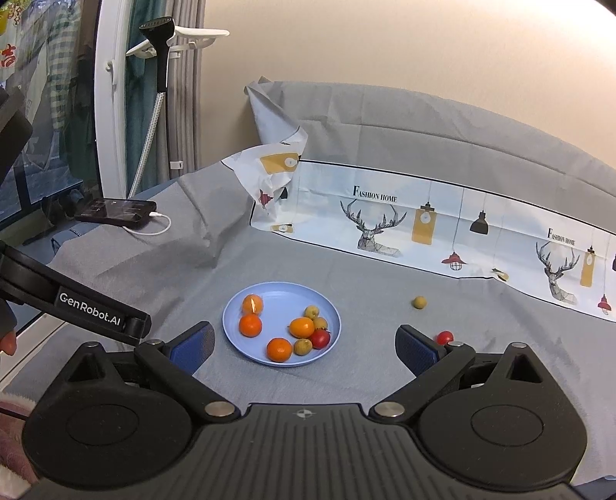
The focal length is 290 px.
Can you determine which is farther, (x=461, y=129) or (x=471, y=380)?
(x=461, y=129)

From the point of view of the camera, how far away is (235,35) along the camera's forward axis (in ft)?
2.78

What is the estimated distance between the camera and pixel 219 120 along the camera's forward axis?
105.3cm

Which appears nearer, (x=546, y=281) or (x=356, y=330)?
(x=356, y=330)

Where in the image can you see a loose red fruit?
(444, 337)

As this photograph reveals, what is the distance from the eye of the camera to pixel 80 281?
311mm

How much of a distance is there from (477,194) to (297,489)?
0.83 metres

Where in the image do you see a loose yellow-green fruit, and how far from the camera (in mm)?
(419, 302), 547 mm

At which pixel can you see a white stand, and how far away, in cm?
(200,32), 61.7 cm

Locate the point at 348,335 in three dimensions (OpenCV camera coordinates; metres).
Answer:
(0.074, 0.133, 0.483)

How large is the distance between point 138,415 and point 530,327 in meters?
0.71

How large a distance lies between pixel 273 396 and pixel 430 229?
62.4cm

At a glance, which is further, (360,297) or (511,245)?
(511,245)

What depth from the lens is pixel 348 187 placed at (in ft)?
2.63

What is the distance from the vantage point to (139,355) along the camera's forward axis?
0.07 meters

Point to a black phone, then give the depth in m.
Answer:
(115, 210), 0.421 m

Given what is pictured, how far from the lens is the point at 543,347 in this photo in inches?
17.11

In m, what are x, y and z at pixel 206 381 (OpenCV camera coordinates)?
(-0.143, 0.176, 0.369)

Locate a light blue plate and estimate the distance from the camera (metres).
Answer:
[277, 294], 0.539 metres

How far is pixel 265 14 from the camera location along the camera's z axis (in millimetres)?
776

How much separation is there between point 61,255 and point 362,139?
2.471 ft

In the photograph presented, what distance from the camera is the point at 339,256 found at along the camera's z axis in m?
0.70
